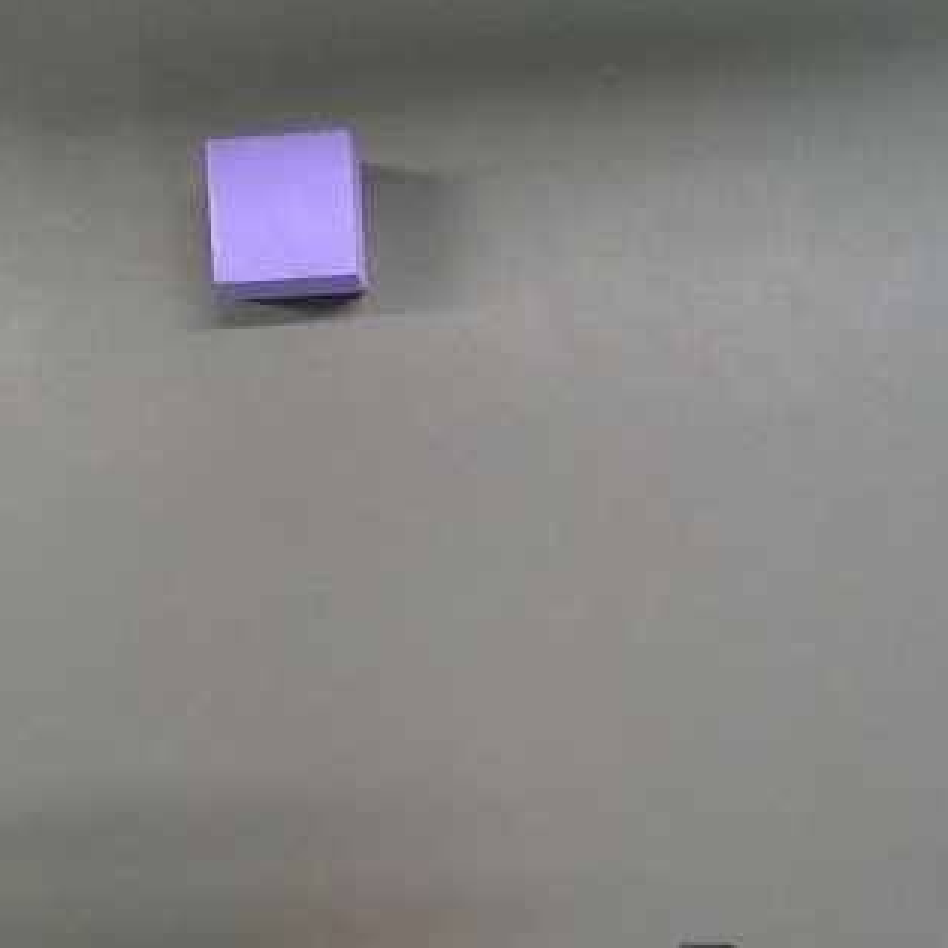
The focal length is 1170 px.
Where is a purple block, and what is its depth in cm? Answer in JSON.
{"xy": [282, 191], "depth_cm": 49.0}
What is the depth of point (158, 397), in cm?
55.8
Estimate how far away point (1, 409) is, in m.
0.56
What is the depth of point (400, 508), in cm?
55.8
